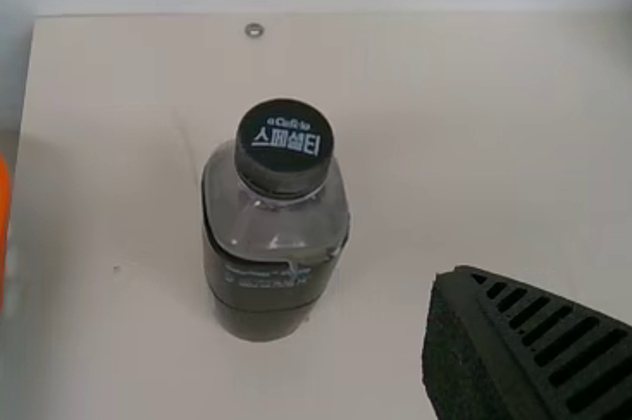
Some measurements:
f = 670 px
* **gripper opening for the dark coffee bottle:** 6 cm
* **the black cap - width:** 4 cm
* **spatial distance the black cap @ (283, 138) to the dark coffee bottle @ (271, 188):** 2 cm
